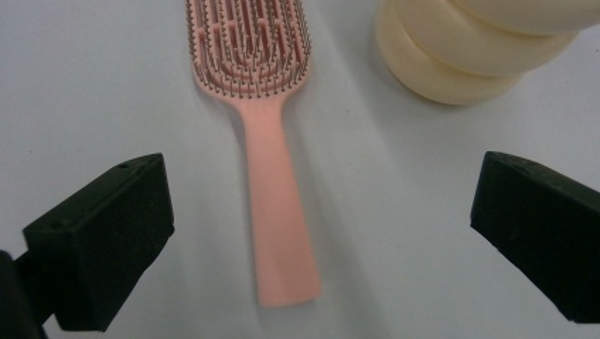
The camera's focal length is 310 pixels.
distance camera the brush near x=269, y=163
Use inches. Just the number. 6.2
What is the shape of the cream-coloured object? It has a rounded form made of thick, stacked, ring-like bulges.
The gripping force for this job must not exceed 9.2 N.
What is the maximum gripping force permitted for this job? 9.2 N
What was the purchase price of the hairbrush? The purchase price of the hairbrush cannot be determined from the photo.
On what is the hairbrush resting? On a plain, pale surface.
